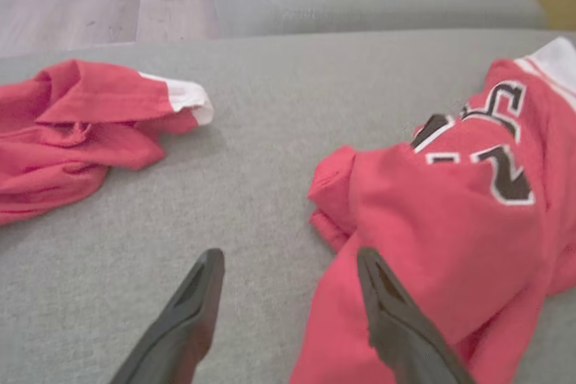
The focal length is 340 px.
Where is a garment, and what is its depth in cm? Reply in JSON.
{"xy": [457, 222], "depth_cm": 12.7}
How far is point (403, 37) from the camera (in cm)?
37.3
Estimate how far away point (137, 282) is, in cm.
17.9
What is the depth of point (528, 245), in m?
0.142
